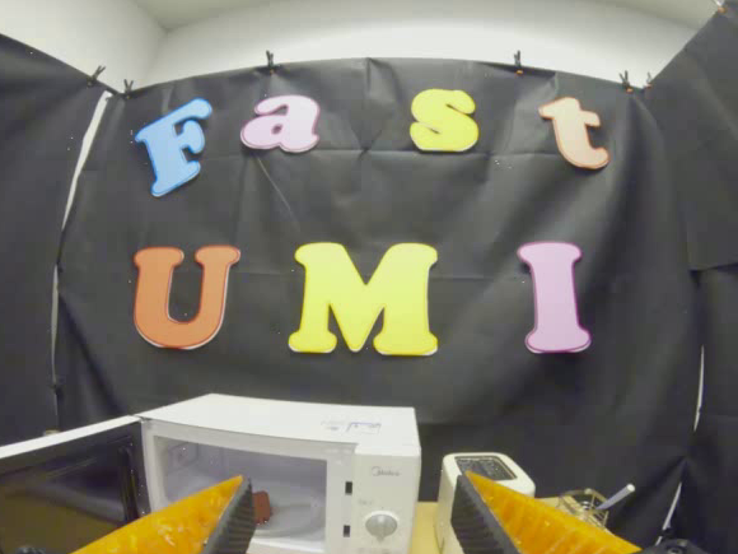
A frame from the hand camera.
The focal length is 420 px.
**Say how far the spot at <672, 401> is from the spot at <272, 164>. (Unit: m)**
1.305

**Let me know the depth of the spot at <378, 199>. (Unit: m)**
1.058

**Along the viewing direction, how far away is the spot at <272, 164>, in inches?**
43.4

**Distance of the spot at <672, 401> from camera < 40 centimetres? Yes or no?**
no

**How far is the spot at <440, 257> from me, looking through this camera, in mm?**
1004

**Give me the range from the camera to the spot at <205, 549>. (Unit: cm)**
8.2

